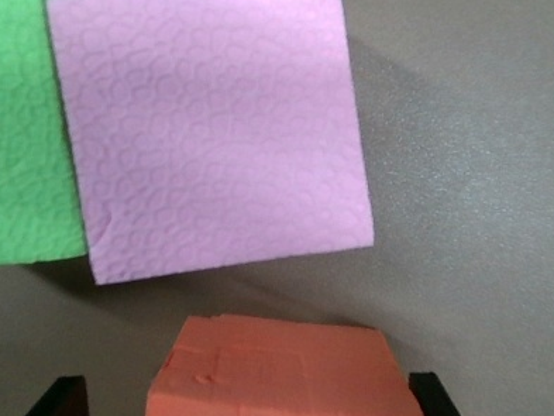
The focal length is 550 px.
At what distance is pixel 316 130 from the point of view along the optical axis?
0.358 ft

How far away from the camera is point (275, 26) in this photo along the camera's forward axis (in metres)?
0.11

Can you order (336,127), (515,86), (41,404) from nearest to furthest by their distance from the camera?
(336,127) < (41,404) < (515,86)

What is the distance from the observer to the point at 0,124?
113 millimetres

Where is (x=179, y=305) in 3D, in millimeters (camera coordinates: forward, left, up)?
(178, 31, -31)

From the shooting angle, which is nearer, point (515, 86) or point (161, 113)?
point (161, 113)

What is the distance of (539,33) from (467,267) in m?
0.08

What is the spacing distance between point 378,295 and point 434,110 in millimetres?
61

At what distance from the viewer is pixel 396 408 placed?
0.405 feet

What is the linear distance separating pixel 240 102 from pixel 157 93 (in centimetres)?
1.7

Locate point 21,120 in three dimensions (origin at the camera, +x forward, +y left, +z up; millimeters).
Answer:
(113, 53, 18)

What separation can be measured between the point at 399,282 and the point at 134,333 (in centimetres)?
8.7

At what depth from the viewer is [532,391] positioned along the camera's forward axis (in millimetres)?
179

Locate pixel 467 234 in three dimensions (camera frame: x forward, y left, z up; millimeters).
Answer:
(173, -60, -8)

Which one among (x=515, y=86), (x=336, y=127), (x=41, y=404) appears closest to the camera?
(x=336, y=127)

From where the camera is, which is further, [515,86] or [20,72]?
[515,86]

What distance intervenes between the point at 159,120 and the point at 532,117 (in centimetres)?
11.9

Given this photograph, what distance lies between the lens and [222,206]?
112 mm

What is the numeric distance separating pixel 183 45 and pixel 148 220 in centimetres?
3.6

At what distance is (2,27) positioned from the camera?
0.364 feet

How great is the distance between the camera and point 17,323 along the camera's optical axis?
179 millimetres

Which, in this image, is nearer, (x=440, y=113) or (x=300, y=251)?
(x=300, y=251)

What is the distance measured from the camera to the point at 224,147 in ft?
0.36
